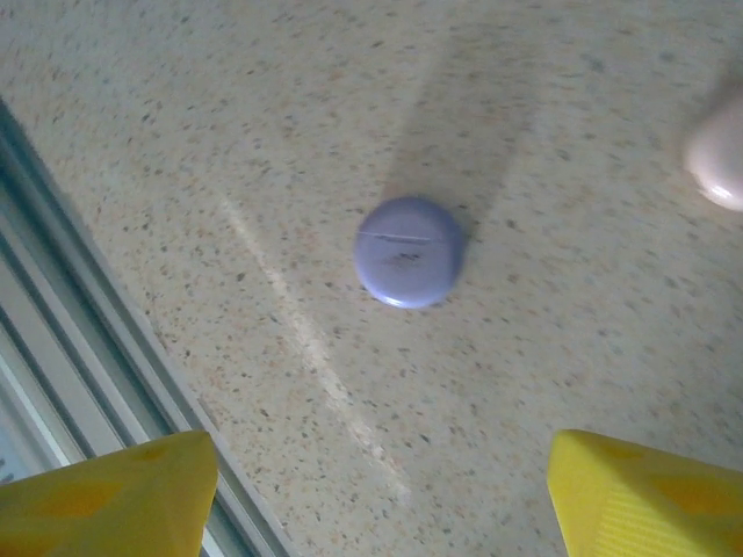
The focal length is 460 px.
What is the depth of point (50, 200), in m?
0.262
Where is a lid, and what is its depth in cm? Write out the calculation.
Position in the image: (409, 254)
Endpoints: (401, 306), (416, 198)
Apparent size = sqrt((416 - 401)^2 + (306 - 198)^2) = 109 px
Real size ≈ 4.8 cm
Depth = focal length * real size / apparent size = 460 * 4.8 / 109 = 20.3 cm
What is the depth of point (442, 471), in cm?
22.2
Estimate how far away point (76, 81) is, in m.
0.250
